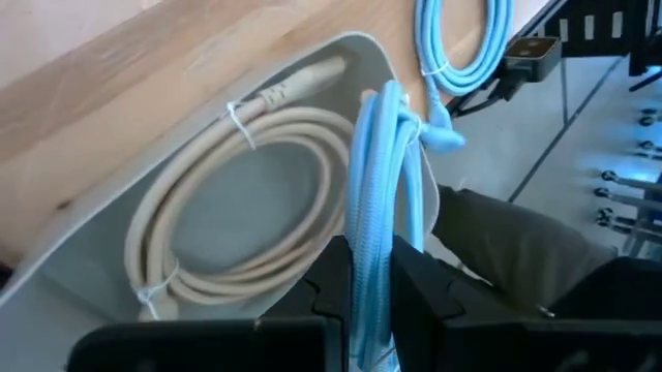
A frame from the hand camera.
Q1. Hey, which is nearer the camera, the spot at column 366, row 258 or the spot at column 143, row 275?
A1. the spot at column 366, row 258

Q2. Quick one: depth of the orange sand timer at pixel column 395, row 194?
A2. not in the image

Q3. How far is the spot at column 457, row 296 from me, looking through this camera?
A3. 6.7 cm

